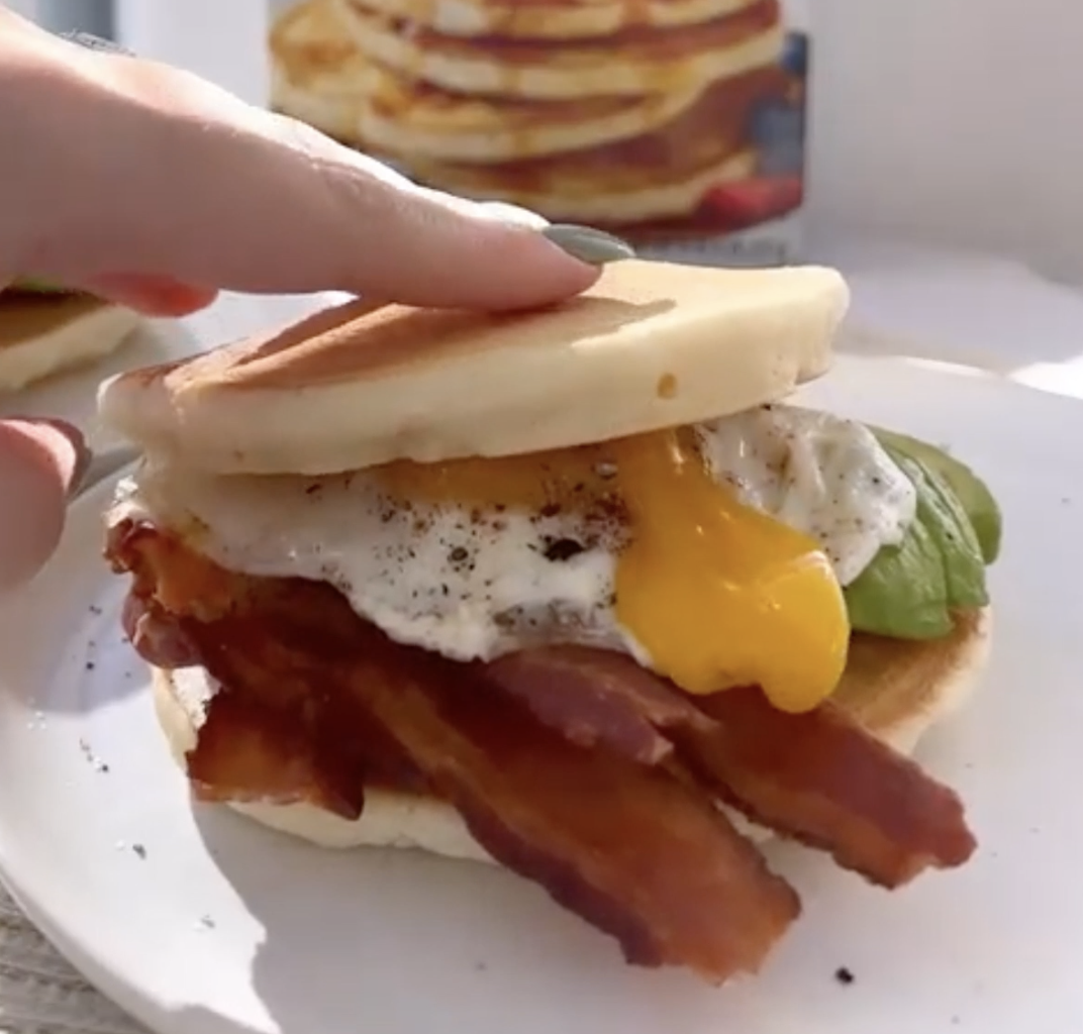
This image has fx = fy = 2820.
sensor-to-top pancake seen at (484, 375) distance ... 34.3 cm
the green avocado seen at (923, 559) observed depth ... 38.5 cm
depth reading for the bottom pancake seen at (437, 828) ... 36.4 cm
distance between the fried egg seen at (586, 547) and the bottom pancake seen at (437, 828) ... 4.2 cm
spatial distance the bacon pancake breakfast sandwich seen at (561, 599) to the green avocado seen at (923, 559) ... 5.8 cm
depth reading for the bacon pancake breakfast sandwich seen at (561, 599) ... 35.6 cm
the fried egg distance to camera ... 35.8 cm
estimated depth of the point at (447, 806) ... 36.3 cm
